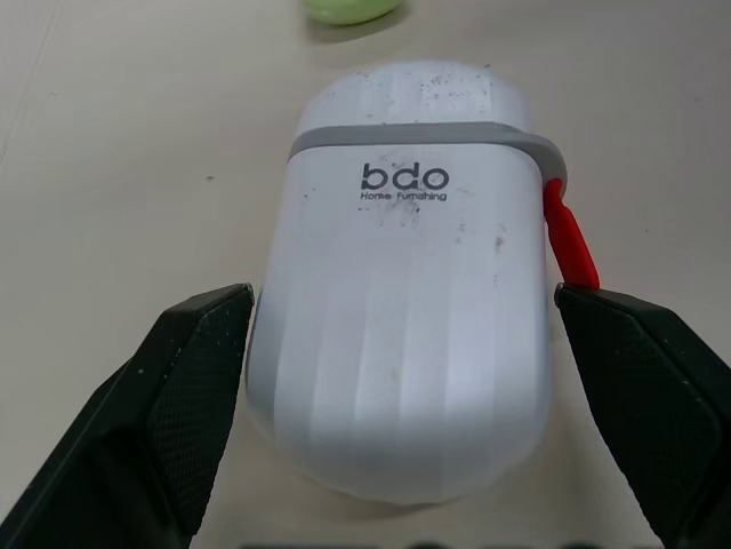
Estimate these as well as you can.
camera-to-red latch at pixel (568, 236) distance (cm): 11.4
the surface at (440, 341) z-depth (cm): 8.5
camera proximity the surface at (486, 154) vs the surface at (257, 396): surface at (257, 396)
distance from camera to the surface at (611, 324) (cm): 8.2
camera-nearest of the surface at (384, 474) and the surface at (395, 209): surface at (384, 474)
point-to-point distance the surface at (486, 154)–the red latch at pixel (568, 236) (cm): 3.0
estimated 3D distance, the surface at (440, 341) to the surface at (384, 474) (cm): 2.6
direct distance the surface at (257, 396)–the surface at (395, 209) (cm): 5.0
